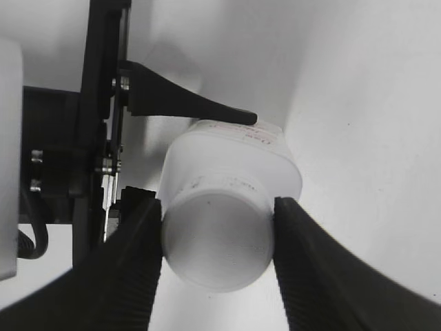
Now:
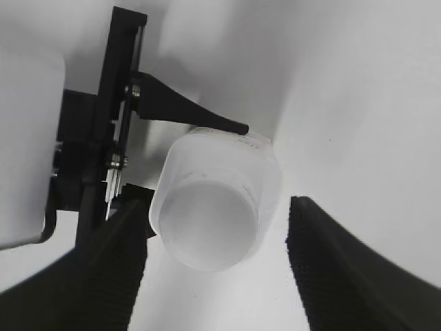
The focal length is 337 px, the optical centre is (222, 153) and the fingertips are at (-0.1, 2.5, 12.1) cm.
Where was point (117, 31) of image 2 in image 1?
[98, 14]
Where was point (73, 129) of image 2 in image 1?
[54, 135]
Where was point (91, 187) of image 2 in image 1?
[82, 199]
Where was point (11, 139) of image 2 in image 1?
out of view
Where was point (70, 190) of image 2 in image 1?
[58, 204]
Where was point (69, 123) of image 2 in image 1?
[50, 128]
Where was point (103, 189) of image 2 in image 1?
[100, 196]
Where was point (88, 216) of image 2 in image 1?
[83, 230]
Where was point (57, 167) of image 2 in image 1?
[39, 180]
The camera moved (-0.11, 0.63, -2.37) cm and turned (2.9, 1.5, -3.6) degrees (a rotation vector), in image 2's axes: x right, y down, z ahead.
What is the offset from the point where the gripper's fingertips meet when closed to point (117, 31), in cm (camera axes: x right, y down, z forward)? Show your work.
In image 1: (98, 14)
Lens distortion: small
Without the rotation = (98, 14) rotated by (-2.9, -1.5, 3.6) degrees = (99, 25)
Shift in x = 99 - 117 = -18 px
Pixels from centre = 99 - 222 = -123 px
Depth = (focal length * move right - pixels from centre * move ahead) / shift = (337 * (-0.11) - (-123) * (-2.37)) / (-18) = (-37.07 - 291.51) / (-18) = -328.58 / (-18) = 18.3 cm
Right of the camera ~ -5.6 cm
Down from the camera ~ -6.5 cm
Offset = (right, down, depth) - fingertips = (-5.6, -6.5, 18.3) - (-0.1, 2.5, 12.1) = (-5.5, -9.0, 6.2) cm
Would the fingertips close on that exact spot? no
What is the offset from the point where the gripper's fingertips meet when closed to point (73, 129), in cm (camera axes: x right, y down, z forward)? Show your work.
In image 1: (54, 135)
Lens distortion: small
Without the rotation = (54, 135) rotated by (-2.9, -1.5, 3.6) degrees = (44, 141)
Shift in x = 44 - 73 = -29 px
Pixels from centre = 44 - 222 = -178 px
Depth = (focal length * move right - pixels from centre * move ahead) / shift = (337 * (-0.11) - (-178) * (-2.37)) / (-29) = (-37.07 - 421.86) / (-29) = -458.93 / (-29) = 15.8 cm
Right of the camera = (x - centre x) * depth / focal length = (73 - 222) * 15.8 / 337 = -7.0 cm
Down from the camera = (y - centre y) * depth / focal length = (129 - 153) * 15.8 / 337 = -1.1 cm
Offset = (right, down, depth) - fingertips = (-7.0, -1.1, 15.8) - (-0.1, 2.5, 12.1) = (-6.9, -3.6, 3.7) cm
Would the fingertips close on that exact spot? no
